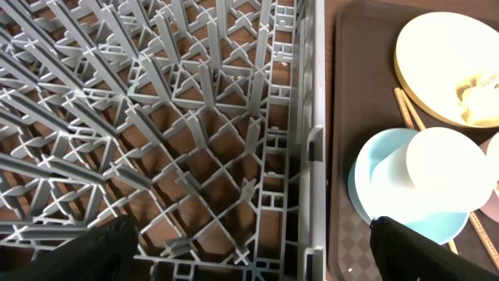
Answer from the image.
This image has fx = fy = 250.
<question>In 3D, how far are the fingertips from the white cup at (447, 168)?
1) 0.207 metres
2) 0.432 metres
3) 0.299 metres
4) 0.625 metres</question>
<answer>1</answer>
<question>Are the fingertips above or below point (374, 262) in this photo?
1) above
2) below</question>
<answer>1</answer>
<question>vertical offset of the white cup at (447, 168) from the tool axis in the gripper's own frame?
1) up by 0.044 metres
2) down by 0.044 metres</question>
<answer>2</answer>
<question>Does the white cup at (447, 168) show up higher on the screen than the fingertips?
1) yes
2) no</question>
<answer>1</answer>
